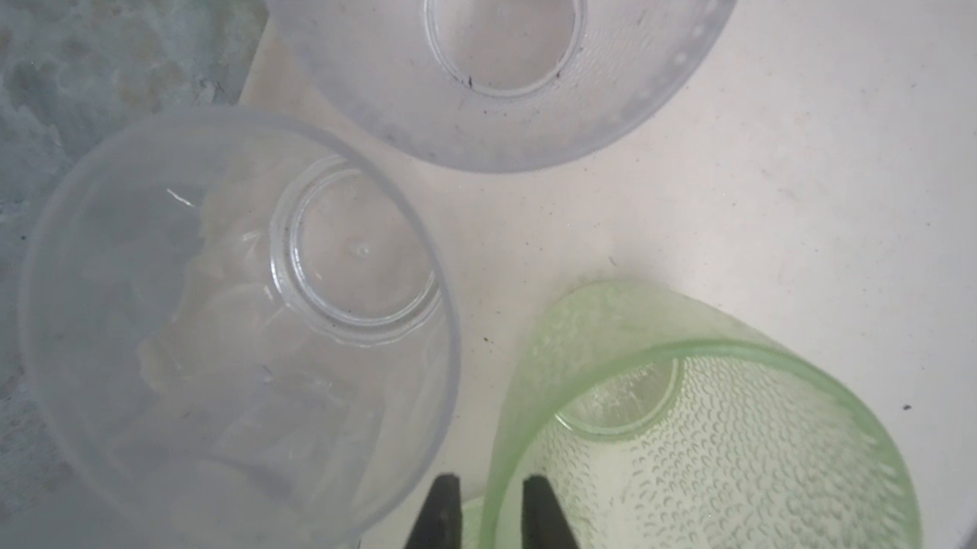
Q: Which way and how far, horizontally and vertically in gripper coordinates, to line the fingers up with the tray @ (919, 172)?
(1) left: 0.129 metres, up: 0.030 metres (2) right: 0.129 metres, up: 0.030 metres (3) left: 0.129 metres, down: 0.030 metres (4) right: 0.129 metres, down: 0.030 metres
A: 2
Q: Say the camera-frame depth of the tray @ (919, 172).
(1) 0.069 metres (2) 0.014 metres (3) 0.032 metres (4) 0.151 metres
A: 4
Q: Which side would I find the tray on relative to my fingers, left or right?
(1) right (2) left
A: 1
